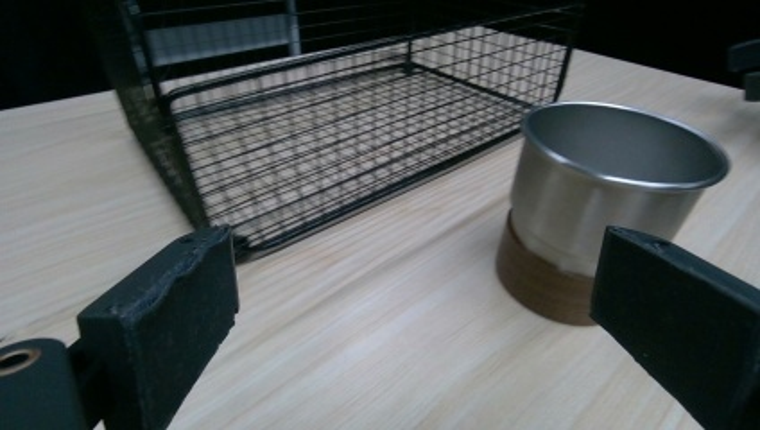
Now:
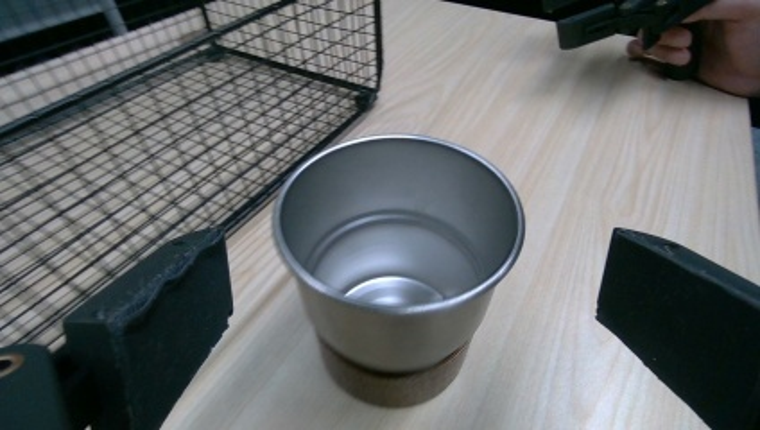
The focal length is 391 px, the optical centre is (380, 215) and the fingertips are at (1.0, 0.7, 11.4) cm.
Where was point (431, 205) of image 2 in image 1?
[622, 163]
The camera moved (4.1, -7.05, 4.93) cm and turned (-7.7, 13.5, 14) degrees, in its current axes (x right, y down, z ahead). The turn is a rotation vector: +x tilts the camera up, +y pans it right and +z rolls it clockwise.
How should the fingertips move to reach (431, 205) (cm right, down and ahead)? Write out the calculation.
In image 1: (622, 163)
Lens distortion: small
Corrected for the turn = (622, 163) rotated by (7.7, -13.5, -14) degrees = (492, 74)
Disparity in y = 74 − 205 = -131 px
Pixels from centre = 74 − 215 = -141 px
Depth = (focal length × move down − pixels from centre × move ahead) ÷ disparity = (391 × (-7.05) − (-141) × 4.93) ÷ (-131) = (-2756.55 − (-695.13)) ÷ (-131) = -2061.42 ÷ (-131) = 15.7 cm
Right of the camera = (x − centre x) × depth ÷ focal length = (431 − 380) × 15.7 ÷ 391 = 2.0 cm
Down from the camera = (y − centre y) × depth ÷ focal length = (205 − 215) × 15.7 ÷ 391 = -0.4 cm
From the fingertips = (right, down, depth) − fingertips = (2.0, -0.4, 15.7) − (1.0, 0.7, 11.4) = (1.0, -1.1, 4.3) cm
Between the fingers? no
